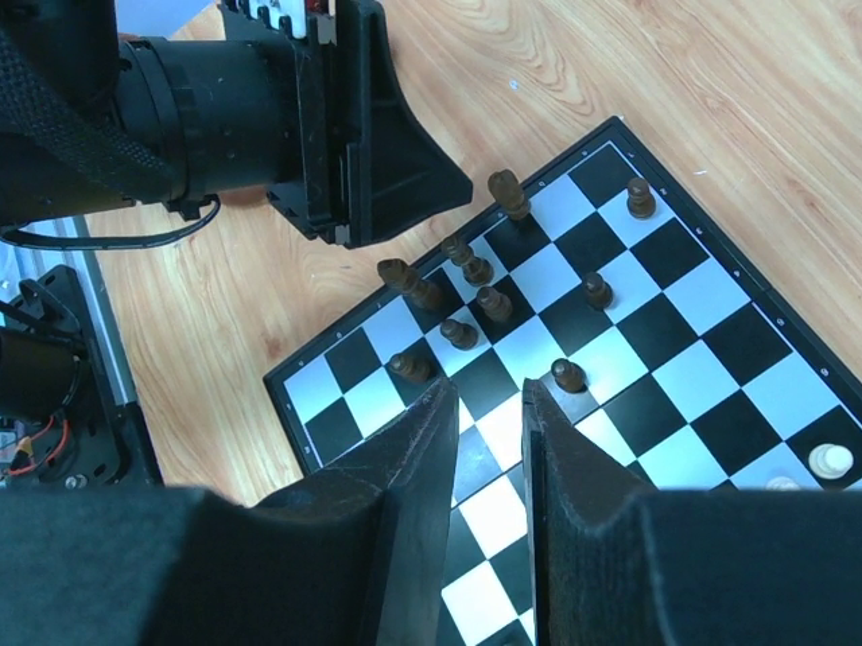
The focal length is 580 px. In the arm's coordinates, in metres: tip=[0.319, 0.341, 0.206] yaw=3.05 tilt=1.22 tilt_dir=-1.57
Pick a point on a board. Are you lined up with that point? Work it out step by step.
Board: at (721, 390)
Going straight down, the gripper lands at: (590, 463)
Error right in the image ≈ 0.070 m
Error up in the image ≈ 0.032 m
Image right, in the arm's axes = (cos(yaw), sin(yaw)) = (cos(3.05), sin(3.05)) = (-0.996, 0.091)
Image up, in the arm's axes = (-sin(yaw), cos(yaw)) = (-0.091, -0.996)
Move = error right × image right + error up × image up = 0.070 × (-0.996, 0.091) + 0.032 × (-0.091, -0.996) = (-0.073, -0.026) m
New position = tip + move = (0.319, 0.341) + (-0.073, -0.026) = (0.246, 0.315) m
Length of the move = √((-0.073)² + (-0.026)²) = 0.077 m
Lined up (within 0.02 m)? 0.077 ≥ 0.02, so no
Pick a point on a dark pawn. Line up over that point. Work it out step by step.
Dark pawn: at (566, 370)
Going straight down, the gripper lands at: (590, 463)
Error right in the image ≈ -0.005 m
Error up in the image ≈ 0.044 m
Image right, in the arm's axes = (cos(yaw), sin(yaw)) = (cos(3.05), sin(3.05)) = (-0.996, 0.091)
Image up, in the arm's axes = (-sin(yaw), cos(yaw)) = (-0.091, -0.996)
Move = error right × image right + error up × image up = -0.005 × (-0.996, 0.091) + 0.044 × (-0.091, -0.996) = (0.001, -0.044) m
New position = tip + move = (0.319, 0.341) + (0.001, -0.044) = (0.320, 0.297) m
Length of the move = √(0.001² + (-0.044)²) = 0.044 m
Already lined up (within 0.02 m)? 0.044 ≥ 0.02, so no
